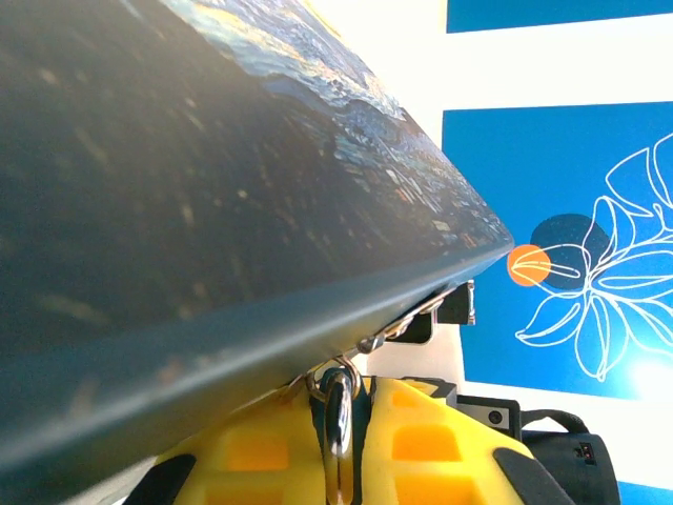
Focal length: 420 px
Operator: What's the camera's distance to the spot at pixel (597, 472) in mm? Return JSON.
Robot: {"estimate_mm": 221}
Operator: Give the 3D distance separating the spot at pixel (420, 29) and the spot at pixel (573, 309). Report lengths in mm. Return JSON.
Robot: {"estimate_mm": 478}
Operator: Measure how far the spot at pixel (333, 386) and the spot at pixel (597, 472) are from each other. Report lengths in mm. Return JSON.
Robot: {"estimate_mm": 225}
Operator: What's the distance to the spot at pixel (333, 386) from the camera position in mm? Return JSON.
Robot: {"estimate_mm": 74}
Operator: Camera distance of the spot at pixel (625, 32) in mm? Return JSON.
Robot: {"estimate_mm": 556}
